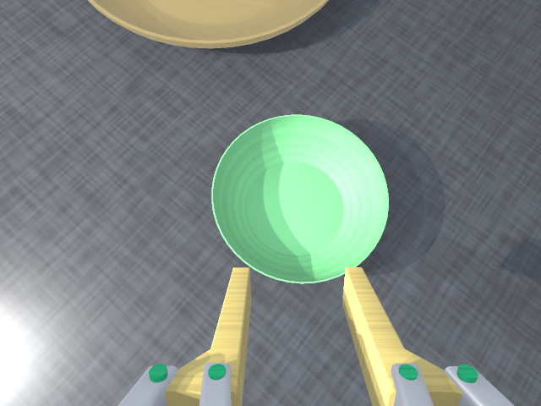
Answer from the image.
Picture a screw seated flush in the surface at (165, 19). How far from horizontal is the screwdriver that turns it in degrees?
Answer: 71
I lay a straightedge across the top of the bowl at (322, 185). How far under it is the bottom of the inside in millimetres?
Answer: 35
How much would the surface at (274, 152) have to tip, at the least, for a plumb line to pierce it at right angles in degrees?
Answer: 45
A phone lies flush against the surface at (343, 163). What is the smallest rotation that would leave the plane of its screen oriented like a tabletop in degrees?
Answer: 49
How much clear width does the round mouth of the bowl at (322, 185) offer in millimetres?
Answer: 124
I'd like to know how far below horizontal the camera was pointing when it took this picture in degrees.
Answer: 72
